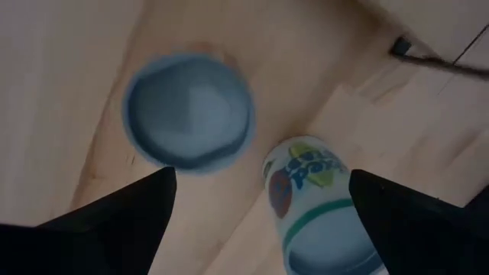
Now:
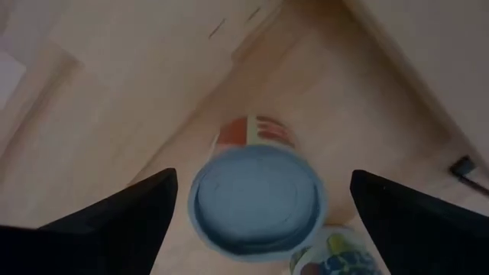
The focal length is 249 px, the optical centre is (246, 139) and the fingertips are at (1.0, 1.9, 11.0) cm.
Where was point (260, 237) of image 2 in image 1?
[207, 150]
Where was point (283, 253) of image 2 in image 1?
[226, 160]
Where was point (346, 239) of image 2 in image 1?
[306, 144]
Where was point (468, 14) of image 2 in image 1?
out of view
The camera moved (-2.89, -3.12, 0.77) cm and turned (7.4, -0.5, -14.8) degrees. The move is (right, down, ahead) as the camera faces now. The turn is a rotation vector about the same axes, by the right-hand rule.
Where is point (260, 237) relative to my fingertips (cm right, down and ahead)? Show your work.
In image 1: (207, 150)
Lens distortion: small
With the camera's turn undone = (207, 150) rotated by (-7.4, 0.5, 14.8) degrees = (203, 172)
Disparity in y = 172 - 237 = -65 px
Pixels from centre = 172 - 139 = 33 px
Depth = (focal length * move down - pixels from centre * move ahead) / disparity = (249 * (-3.12) - 33 * 0.77) / (-65) = (-776.88 - 25.41) / (-65) = -802.29 / (-65) = 12.3 cm
Right of the camera = (x - centre x) * depth / focal length = (260 - 246) * 12.3 / 249 = 0.7 cm
Down from the camera = (y - centre y) * depth / focal length = (237 - 139) * 12.3 / 249 = 4.8 cm
From the fingertips = (right, down, depth) - fingertips = (0.7, 4.8, 12.3) - (1.0, 1.9, 11.0) = (-0.3, 2.9, 1.3) cm
Would closing now pinch that exact spot? no
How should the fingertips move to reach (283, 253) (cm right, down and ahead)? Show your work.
In image 1: (226, 160)
Lens distortion: small
With the camera's turn undone = (226, 160) rotated by (-7.4, 0.5, 14.8) degrees = (219, 187)
Disparity in y = 187 - 253 = -66 px
Pixels from centre = 187 - 139 = 48 px
Depth = (focal length * move down - pixels from centre * move ahead) / disparity = (249 * (-3.12) - 48 * 0.77) / (-66) = (-776.88 - 36.96) / (-66) = -813.84 / (-66) = 12.3 cm
Right of the camera = (x - centre x) * depth / focal length = (283 - 246) * 12.3 / 249 = 1.8 cm
Down from the camera = (y - centre y) * depth / focal length = (253 - 139) * 12.3 / 249 = 5.6 cm
From the fingertips = (right, down, depth) - fingertips = (1.8, 5.6, 12.3) - (1.0, 1.9, 11.0) = (0.8, 3.7, 1.3) cm
Would closing now pinch that exact spot? no
